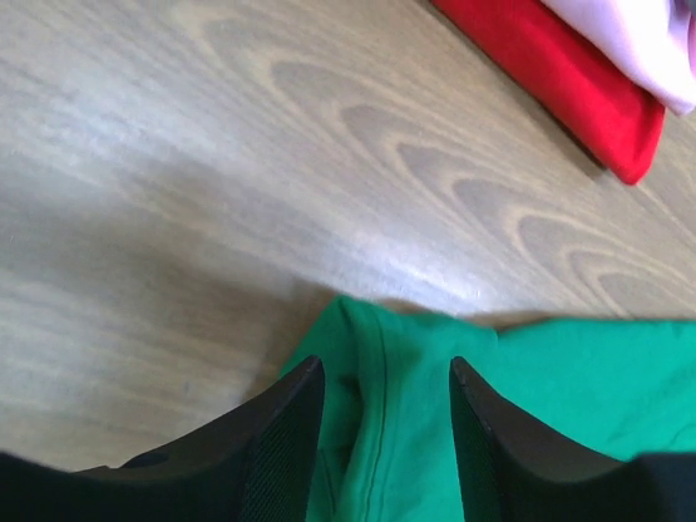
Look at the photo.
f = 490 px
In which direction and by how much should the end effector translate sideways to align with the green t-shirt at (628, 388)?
12.1 cm right
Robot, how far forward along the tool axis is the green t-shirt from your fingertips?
roughly 4.6 cm
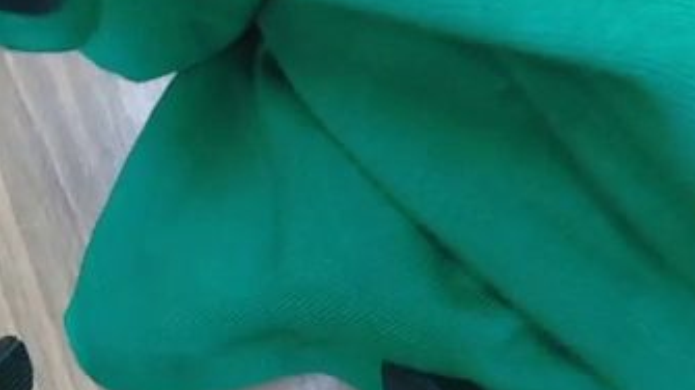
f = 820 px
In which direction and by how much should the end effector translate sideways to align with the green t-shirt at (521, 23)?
3.2 cm right
